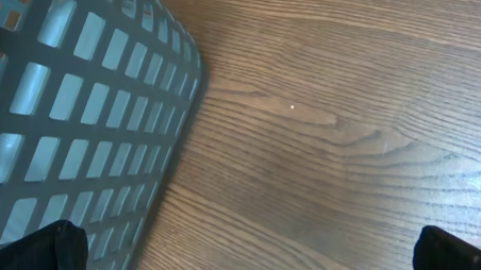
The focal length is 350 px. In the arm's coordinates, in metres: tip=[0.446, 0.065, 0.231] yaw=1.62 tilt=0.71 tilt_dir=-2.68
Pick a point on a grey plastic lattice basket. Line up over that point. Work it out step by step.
Grey plastic lattice basket: pixel (55, 71)
Going straight down, the gripper lands at: (327, 201)
Error right in the image: about -0.116 m
Error up in the image: about 0.071 m
Image right, in the arm's axes = (cos(yaw), sin(yaw)) = (cos(1.62), sin(1.62)) = (-0.049, 0.999)
Image up, in the arm's axes = (-sin(yaw), cos(yaw)) = (-0.999, -0.049)
Move = error right * image right + error up * image up = -0.116 * (-0.049, 0.999) + 0.071 * (-0.999, -0.049) = (-0.065, -0.119) m
Goal = tip + move = (0.446, 0.065) + (-0.065, -0.119) = (0.381, -0.054) m
Distance to move = sqrt((-0.065)^2 + (-0.119)^2) = 0.136 m
Lined up to begin with (within 0.02 m)? 0.136 >= 0.02, so no
